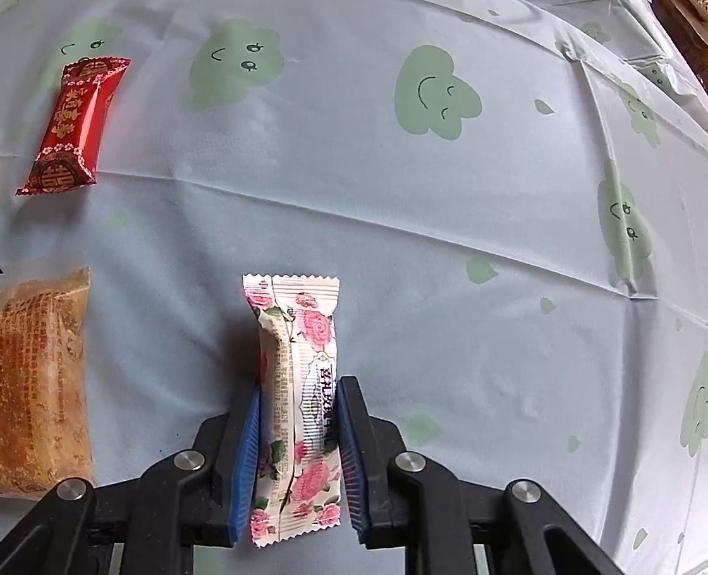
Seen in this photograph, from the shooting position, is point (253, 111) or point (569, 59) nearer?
point (253, 111)

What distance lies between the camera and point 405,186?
0.499 feet

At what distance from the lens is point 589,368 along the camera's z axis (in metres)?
0.15

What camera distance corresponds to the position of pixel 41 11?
5.72 inches

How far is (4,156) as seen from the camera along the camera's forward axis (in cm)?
11.9

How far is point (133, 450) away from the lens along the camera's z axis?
0.10 m

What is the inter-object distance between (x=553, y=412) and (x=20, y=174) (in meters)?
0.25

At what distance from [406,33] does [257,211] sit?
0.461 ft

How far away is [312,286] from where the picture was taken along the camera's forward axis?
0.12 m

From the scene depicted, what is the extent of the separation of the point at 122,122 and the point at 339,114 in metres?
0.10

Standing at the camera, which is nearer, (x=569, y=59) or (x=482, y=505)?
(x=482, y=505)

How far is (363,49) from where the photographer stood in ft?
0.57

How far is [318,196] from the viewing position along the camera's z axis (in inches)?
5.65

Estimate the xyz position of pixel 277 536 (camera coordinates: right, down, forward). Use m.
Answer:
(-0.021, 0.076, 0.099)

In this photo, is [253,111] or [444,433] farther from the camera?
[253,111]

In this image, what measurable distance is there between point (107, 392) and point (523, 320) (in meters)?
0.16

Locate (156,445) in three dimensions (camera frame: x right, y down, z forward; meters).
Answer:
(-0.062, 0.052, 0.107)

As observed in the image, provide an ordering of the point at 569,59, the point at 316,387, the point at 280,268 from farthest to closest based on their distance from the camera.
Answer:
1. the point at 569,59
2. the point at 280,268
3. the point at 316,387

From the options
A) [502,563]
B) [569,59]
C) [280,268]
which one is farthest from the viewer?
[569,59]

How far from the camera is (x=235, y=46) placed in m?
0.16

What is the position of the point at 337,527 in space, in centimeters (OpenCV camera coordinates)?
(-0.3, 7.9, 11.0)

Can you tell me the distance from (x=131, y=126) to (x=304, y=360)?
0.12 m

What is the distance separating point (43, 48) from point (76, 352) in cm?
18.8
